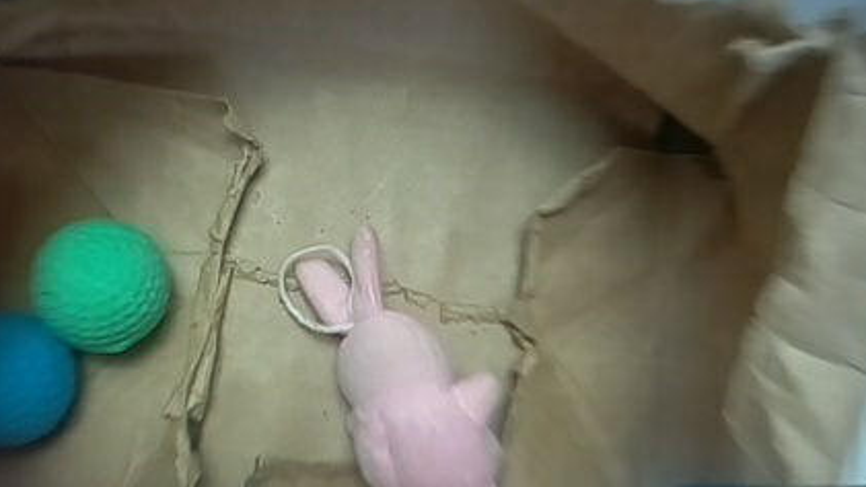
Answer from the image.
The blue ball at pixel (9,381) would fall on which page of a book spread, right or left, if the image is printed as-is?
left
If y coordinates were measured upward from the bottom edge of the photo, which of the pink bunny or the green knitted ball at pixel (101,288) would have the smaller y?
the pink bunny
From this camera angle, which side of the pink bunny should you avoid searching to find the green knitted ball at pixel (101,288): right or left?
right
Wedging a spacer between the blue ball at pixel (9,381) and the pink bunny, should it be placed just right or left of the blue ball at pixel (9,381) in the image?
right
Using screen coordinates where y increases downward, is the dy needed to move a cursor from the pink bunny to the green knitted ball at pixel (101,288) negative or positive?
negative
